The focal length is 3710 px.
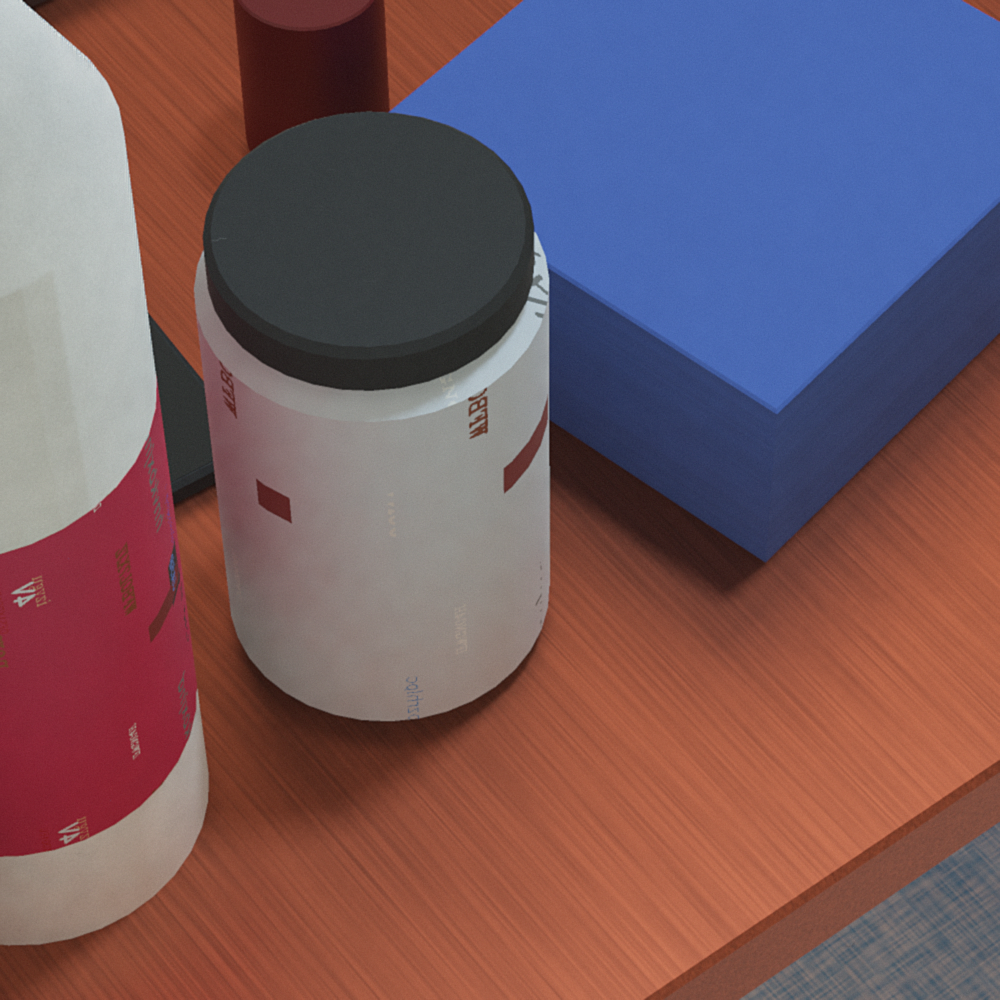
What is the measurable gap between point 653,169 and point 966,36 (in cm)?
9.8

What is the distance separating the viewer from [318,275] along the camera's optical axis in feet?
2.750

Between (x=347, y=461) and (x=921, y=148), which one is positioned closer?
(x=347, y=461)

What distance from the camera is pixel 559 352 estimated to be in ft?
3.190

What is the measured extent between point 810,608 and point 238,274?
201 mm

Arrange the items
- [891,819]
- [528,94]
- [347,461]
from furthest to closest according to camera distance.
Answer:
[528,94], [891,819], [347,461]

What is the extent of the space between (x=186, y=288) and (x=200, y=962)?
0.216 m

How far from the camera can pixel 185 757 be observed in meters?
0.890

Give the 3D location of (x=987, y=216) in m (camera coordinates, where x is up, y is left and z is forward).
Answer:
(0.073, -0.126, 0.961)

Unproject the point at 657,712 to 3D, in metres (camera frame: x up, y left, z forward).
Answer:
(-0.054, -0.040, 0.940)

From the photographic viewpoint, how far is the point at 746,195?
963mm

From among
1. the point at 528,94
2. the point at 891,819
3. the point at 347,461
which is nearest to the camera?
the point at 347,461

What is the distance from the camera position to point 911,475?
0.986 meters

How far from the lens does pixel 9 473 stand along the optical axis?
2.495 ft

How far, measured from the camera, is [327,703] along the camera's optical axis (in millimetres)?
931

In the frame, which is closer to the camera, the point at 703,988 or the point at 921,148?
the point at 703,988

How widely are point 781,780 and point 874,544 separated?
3.10 inches

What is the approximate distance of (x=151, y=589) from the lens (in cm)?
82.9

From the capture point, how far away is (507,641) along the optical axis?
92.9cm

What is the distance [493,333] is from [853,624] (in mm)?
165

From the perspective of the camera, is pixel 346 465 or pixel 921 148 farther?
pixel 921 148

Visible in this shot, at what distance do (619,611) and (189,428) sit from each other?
4.98 inches

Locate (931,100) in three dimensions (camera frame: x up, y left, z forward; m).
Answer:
(0.106, -0.114, 0.983)
